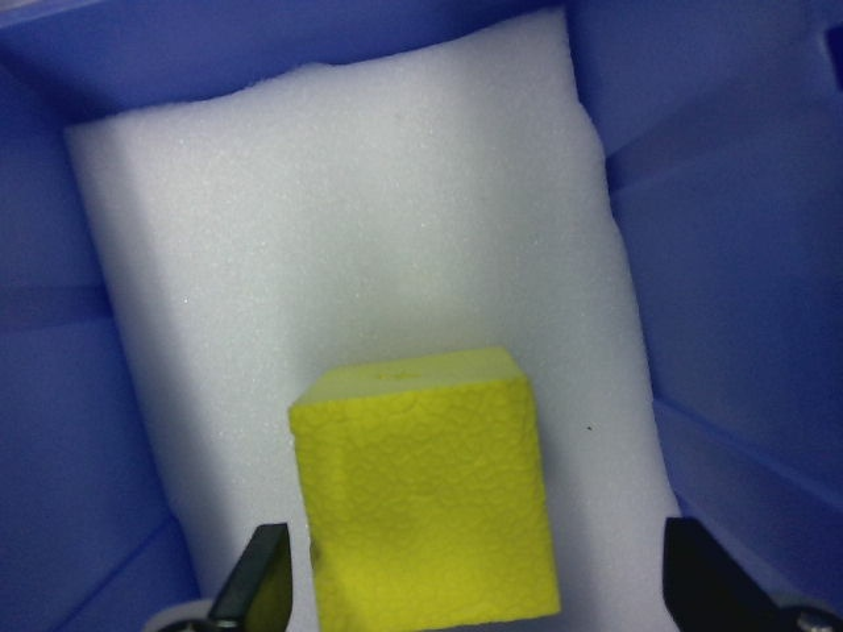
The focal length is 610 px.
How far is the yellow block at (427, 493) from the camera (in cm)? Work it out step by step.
True span ~ 5.7 cm
Endpoints: (305, 509), (542, 478)
Span in pixels = sqrt((542 - 305)**2 + (509 - 478)**2) = 239 px
Distance from the camera = focal length * true span / span in pixels = 610 * 5.7 / 239 = 14.5 cm
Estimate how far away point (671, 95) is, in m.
0.147
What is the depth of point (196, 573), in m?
0.209
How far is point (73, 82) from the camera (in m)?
0.184
